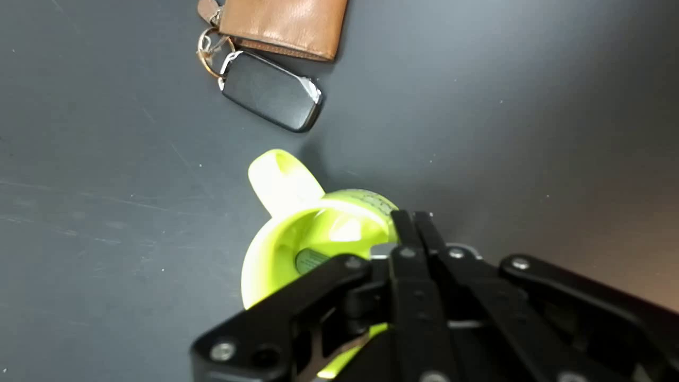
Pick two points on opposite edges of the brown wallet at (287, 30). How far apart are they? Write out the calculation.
True size ≈ 7.9 cm
Edge pixels: (219, 30), (340, 30)
Apparent size = 340 − 219 = 121 px
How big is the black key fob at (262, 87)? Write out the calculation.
True size ≈ 7.5 cm
Edge pixels: (221, 68), (318, 113)
Apparent size = √((318 − 221)² + (113 − 68)²) = 107 px
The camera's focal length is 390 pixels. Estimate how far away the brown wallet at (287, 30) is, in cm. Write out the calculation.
Depth = focal length × true size ÷ apparent size = 390 × 7.9 ÷ 121 = 25.5 cm
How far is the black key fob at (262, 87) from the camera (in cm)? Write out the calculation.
Depth = focal length × true size ÷ apparent size = 390 × 7.5 ÷ 107 = 27.3 cm
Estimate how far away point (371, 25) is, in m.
0.26
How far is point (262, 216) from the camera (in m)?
0.29
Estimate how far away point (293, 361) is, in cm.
8.9
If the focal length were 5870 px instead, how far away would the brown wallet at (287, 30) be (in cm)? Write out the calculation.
Depth = focal length × true size ÷ apparent size = 5870 × 7.9 ÷ 121 = 383.2 cm
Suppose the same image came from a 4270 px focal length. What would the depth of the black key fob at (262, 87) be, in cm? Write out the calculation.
Depth = focal length × true size ÷ apparent size = 4270 × 7.5 ÷ 107 = 299.3 cm
